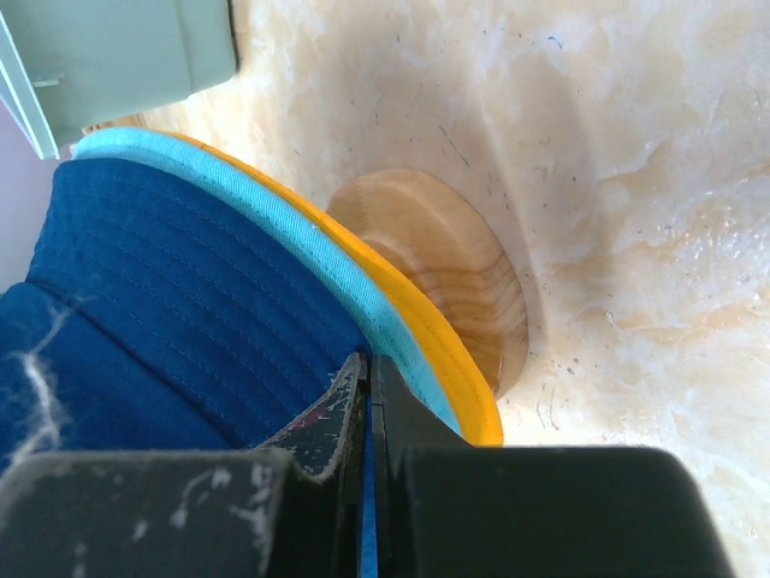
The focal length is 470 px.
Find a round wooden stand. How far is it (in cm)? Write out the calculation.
Location: (445, 253)
Edge pixels: (368, 175), (527, 346)
Apparent size = sqrt((527 - 368)^2 + (346 - 175)^2) = 233 px
Real size ≈ 12.1 cm
Depth = focal length * real size / apparent size = 470 * 12.1 / 233 = 24.4 cm
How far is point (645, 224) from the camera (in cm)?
16.8
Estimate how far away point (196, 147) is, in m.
0.161
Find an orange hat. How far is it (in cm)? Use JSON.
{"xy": [421, 325], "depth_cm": 15.4}
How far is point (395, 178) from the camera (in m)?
0.242
